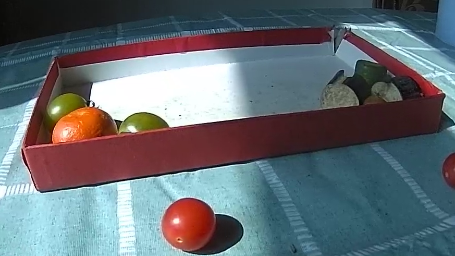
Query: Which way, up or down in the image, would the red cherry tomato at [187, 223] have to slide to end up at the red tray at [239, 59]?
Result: Up.
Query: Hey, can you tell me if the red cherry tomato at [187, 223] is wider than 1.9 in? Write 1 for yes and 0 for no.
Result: 0
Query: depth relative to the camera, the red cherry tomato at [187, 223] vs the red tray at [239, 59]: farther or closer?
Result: Closer.
